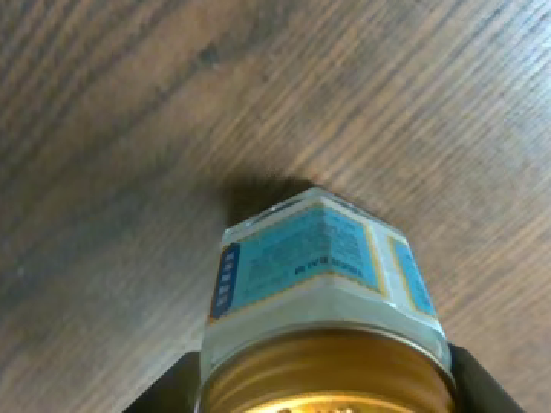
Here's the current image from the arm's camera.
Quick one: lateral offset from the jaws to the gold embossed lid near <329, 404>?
0.4 centimetres right.
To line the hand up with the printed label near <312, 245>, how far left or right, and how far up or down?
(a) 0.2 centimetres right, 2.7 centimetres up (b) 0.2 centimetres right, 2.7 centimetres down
a
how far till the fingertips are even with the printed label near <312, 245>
0.5 centimetres.
